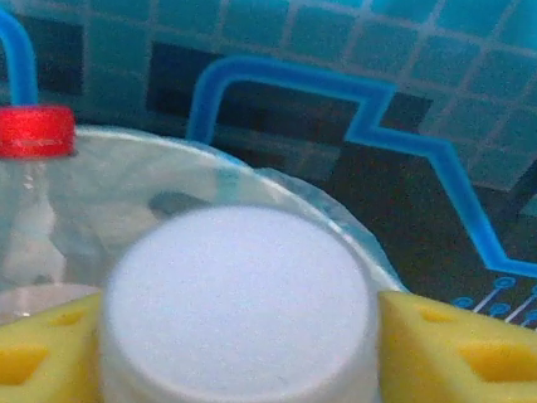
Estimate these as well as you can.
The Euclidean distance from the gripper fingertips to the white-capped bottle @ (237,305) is 2.5 cm.
